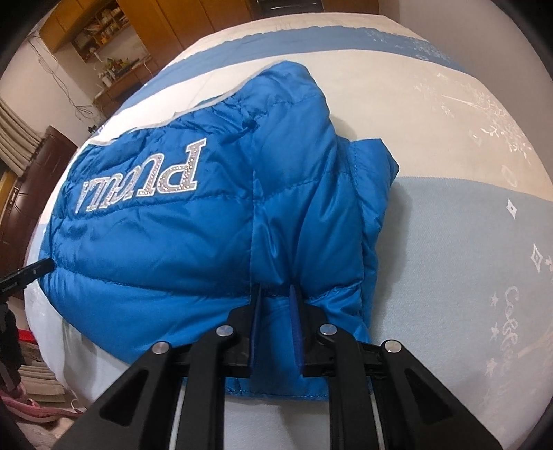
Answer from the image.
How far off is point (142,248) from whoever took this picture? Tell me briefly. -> Measured from the camera, point (142,248) is 13.8 cm away.
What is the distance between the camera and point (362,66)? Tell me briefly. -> Point (362,66) has a depth from the camera of 26.4 cm.
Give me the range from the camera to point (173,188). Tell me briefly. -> The z-distance from the camera to point (173,188) is 15.8 cm.
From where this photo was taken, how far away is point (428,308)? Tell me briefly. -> The scene depth at point (428,308) is 12.1 cm.
